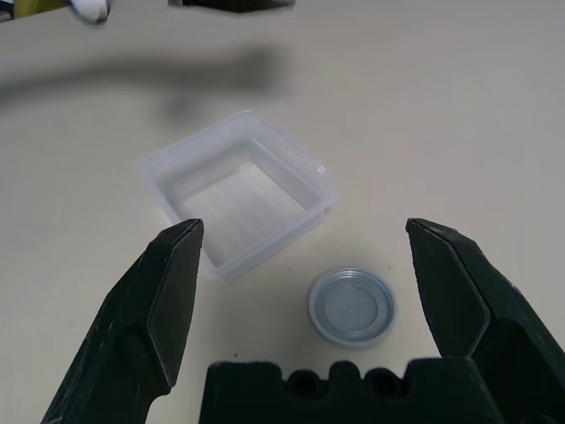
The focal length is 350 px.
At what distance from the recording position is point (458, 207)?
257 mm

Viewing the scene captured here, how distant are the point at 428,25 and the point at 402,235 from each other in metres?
0.372

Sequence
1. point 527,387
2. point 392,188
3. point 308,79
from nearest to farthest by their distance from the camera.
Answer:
point 527,387 → point 392,188 → point 308,79

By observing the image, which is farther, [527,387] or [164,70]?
[164,70]

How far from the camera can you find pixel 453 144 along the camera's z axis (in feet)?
0.996

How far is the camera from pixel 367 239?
0.246 metres

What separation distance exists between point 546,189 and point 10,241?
414 millimetres

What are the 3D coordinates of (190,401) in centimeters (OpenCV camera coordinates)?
(-4.9, 10.0, 18.6)

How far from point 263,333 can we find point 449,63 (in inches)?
14.48

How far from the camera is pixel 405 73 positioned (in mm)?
393

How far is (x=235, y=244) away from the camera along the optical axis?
0.813ft

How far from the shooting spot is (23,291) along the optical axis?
24.2 cm

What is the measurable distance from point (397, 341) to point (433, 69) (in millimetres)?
321

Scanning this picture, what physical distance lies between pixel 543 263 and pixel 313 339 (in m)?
0.152

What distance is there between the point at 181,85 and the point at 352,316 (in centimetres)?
34.3

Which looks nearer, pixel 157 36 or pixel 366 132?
pixel 366 132

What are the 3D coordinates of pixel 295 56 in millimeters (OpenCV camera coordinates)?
(16, -196, 444)

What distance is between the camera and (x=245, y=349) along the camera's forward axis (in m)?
0.202

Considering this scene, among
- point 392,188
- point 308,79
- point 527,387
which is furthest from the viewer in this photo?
point 308,79

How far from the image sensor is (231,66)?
44.2 centimetres

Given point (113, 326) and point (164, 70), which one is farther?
point (164, 70)

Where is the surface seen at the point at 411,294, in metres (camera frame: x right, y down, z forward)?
(0.078, 0.050, 0.215)

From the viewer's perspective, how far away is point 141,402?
3.02 inches
